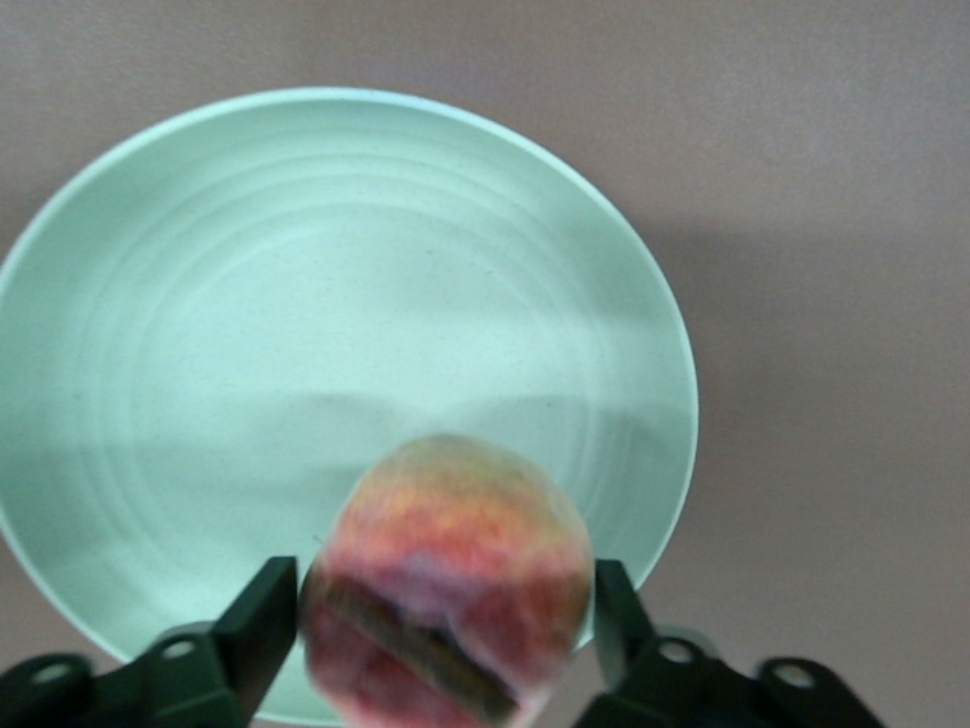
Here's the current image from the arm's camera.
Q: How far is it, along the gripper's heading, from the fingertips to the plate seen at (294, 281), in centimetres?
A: 3.1
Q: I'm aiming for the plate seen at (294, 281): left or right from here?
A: left
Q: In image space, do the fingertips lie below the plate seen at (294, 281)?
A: yes
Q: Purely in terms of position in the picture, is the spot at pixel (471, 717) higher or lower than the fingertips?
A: lower
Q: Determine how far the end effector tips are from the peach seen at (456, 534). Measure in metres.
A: 0.040
